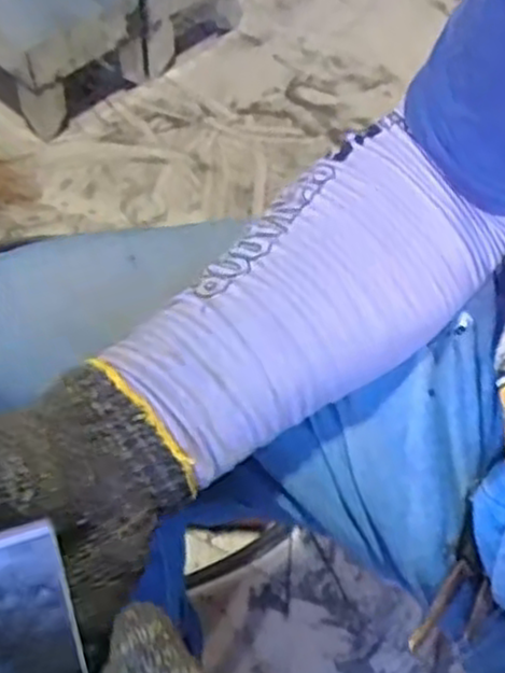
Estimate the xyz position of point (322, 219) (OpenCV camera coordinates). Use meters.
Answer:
(0.031, -0.052, 0.358)

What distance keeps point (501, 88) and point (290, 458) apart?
19.2cm

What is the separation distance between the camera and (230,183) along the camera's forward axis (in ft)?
4.02

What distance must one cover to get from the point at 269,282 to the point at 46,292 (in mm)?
113

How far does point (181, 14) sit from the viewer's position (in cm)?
136.5

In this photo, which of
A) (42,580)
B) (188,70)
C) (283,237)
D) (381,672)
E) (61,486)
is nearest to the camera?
(42,580)

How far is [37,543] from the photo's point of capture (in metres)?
0.23

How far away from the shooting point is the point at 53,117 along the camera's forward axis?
119.7 cm

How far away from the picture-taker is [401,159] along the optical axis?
14.58 inches

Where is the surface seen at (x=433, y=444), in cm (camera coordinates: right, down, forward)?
(8.9, 5.3, 38.7)

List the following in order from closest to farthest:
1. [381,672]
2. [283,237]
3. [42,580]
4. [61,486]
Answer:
1. [42,580]
2. [61,486]
3. [283,237]
4. [381,672]

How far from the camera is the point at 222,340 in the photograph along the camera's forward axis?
0.33m

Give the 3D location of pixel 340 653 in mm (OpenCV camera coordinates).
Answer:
(96, 343, 855)

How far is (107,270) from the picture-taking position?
1.284 feet

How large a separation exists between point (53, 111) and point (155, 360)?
970mm

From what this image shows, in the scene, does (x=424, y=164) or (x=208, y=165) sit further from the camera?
(x=208, y=165)

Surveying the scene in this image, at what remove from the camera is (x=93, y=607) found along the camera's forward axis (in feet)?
0.98

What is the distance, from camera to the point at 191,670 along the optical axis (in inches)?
9.77

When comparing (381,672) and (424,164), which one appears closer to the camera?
(424,164)

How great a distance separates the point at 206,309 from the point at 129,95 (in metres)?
1.06

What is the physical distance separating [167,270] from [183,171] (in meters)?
0.87

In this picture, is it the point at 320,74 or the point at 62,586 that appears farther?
the point at 320,74

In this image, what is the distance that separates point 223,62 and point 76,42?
0.972 feet
